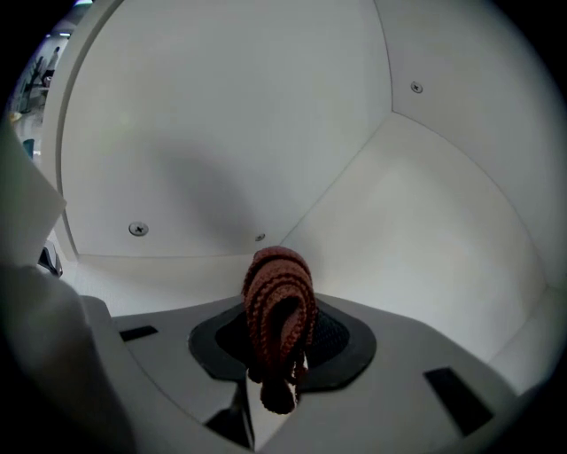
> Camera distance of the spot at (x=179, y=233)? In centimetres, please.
9.3 cm.
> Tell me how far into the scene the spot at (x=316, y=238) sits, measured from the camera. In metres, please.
0.181 m.
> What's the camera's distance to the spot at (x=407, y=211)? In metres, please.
0.122 m.
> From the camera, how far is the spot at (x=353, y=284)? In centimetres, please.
15.0 cm.
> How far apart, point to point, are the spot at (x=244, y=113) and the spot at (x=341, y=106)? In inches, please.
3.5 in.
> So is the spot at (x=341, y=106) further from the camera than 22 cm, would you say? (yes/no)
No.
